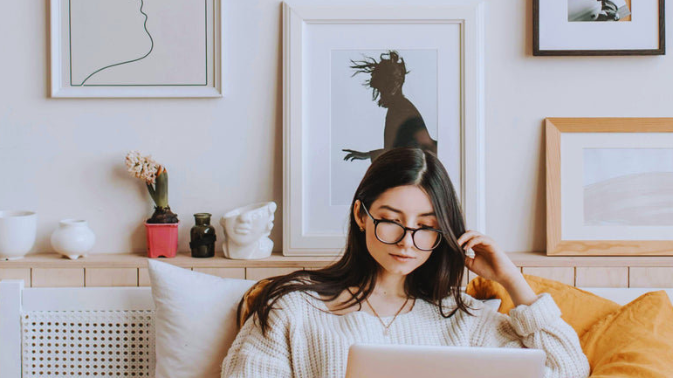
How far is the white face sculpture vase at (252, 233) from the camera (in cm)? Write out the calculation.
Edges: (248, 205), (248, 259)
True span ≈ 12.6 cm
Span in pixels = 259 - 205 = 54 px
Focal length ≈ 780 px
Distance = focal length × true span / span in pixels = 780 × 12.6 / 54 = 182.0 cm
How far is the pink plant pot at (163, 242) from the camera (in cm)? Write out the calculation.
Edges: (161, 223), (161, 257)
True span ≈ 8.2 cm
Span in pixels = 257 - 223 = 34 px
Distance = focal length × true span / span in pixels = 780 × 8.2 / 34 = 188.1 cm
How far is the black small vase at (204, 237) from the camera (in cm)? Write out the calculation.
Edges: (202, 212), (202, 257)
True span ≈ 10.8 cm
Span in pixels = 257 - 212 = 45 px
Distance = focal length × true span / span in pixels = 780 × 10.8 / 45 = 187.2 cm
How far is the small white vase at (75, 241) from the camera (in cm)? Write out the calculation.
Edges: (50, 239), (95, 239)
True span ≈ 10.9 cm
Span in pixels = 95 - 50 = 45 px
Distance = focal length × true span / span in pixels = 780 × 10.9 / 45 = 188.9 cm
